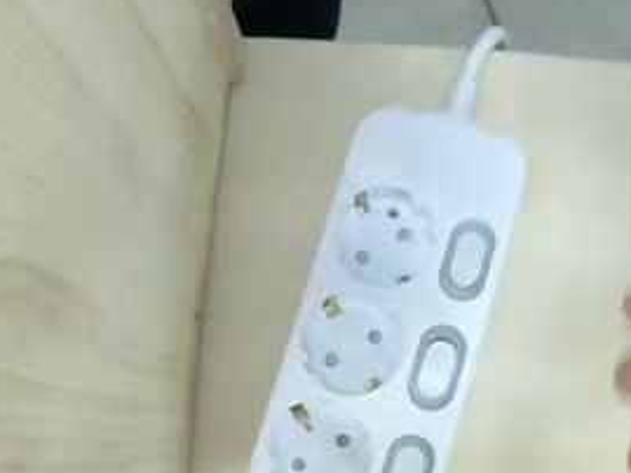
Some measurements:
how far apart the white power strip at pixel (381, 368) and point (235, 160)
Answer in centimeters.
Around 11.8 cm, point to point.
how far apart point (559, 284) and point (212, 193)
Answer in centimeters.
Around 15.1 cm, point to point.
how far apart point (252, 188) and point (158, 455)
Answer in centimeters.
Around 12.5 cm, point to point.
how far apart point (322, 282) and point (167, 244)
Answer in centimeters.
Around 6.3 cm, point to point.
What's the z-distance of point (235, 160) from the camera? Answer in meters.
0.369 m or so.
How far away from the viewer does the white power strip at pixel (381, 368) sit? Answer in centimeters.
30.6 cm from the camera.
